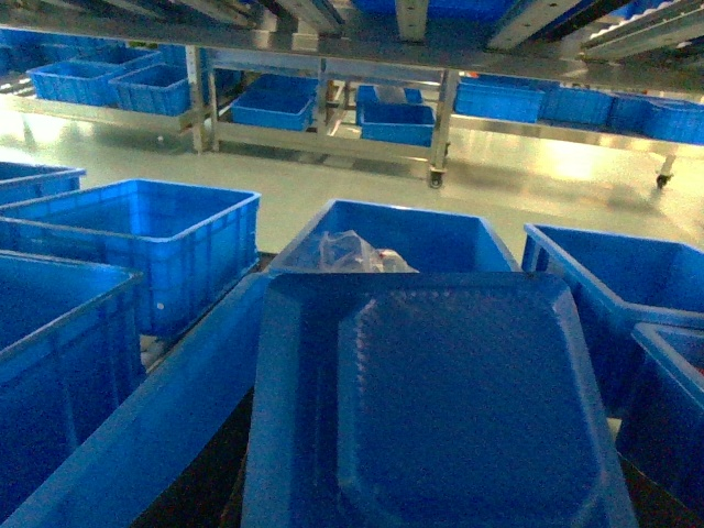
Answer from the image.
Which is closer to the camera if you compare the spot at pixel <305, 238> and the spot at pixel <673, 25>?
the spot at pixel <673, 25>
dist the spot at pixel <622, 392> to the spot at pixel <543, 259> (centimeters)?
approximately 34.6 centimetres
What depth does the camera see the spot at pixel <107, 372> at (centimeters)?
approximately 47.1 centimetres
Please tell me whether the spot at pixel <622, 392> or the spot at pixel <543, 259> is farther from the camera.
the spot at pixel <543, 259>
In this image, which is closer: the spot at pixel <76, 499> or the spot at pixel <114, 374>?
the spot at pixel <76, 499>
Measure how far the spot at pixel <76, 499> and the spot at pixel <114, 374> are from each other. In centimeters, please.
approximately 26.8 centimetres
